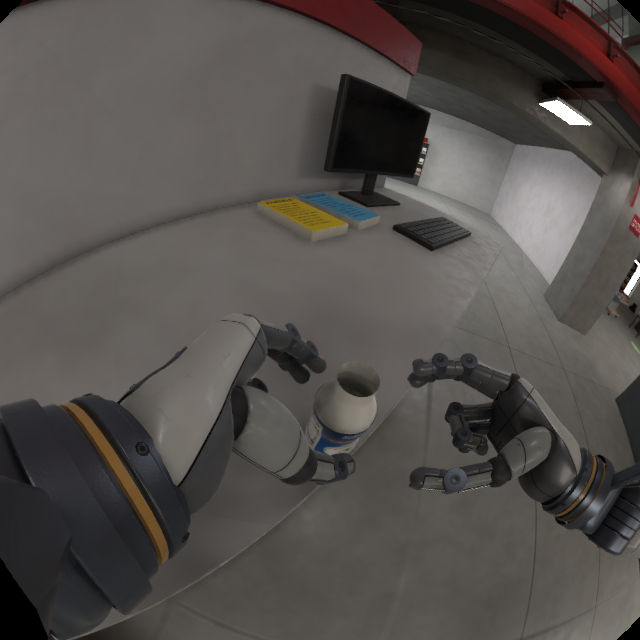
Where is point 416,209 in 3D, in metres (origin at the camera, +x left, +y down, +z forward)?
(-0.371, -0.425, 0.905)

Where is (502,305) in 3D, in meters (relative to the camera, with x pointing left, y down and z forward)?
(-2.261, -0.180, 2.717)

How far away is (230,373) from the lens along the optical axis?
0.314 feet

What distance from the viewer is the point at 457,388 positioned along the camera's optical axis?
66.08 inches

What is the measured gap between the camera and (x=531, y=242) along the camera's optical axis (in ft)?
15.593

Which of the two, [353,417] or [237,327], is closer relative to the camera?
[237,327]

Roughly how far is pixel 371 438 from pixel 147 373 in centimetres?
133.4

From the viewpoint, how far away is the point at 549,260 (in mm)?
3945

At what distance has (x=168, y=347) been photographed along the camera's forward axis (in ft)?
0.896

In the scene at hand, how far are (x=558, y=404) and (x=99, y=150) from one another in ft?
10.377

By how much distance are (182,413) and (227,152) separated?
0.652 meters

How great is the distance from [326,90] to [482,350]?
2.254 metres

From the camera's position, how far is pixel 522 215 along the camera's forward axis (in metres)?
5.303

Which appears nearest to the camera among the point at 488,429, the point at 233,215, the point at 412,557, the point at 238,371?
the point at 238,371

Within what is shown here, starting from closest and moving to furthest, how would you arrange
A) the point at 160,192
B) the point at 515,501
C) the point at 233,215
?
the point at 160,192
the point at 233,215
the point at 515,501

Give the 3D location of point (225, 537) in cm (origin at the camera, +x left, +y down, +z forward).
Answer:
(7.4, 16.9, 14.6)

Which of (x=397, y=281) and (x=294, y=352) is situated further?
(x=397, y=281)

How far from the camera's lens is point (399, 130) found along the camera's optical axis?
2.317ft

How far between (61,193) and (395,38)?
3.644ft

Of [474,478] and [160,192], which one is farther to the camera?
[160,192]

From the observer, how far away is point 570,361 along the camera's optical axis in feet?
7.042

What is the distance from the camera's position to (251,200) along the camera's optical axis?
664mm

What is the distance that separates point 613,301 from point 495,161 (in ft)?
19.235
